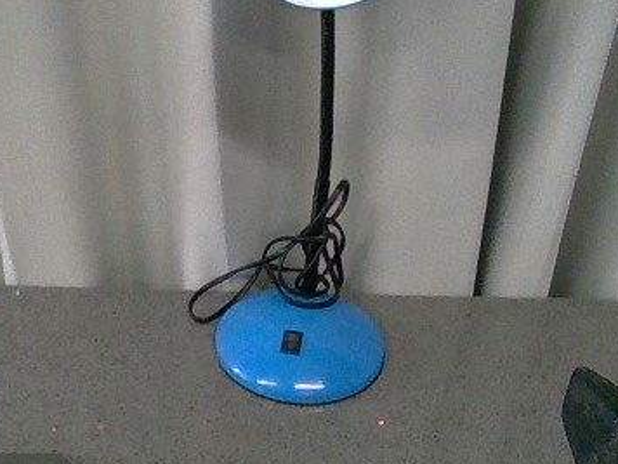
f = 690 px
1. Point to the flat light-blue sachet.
not in this picture
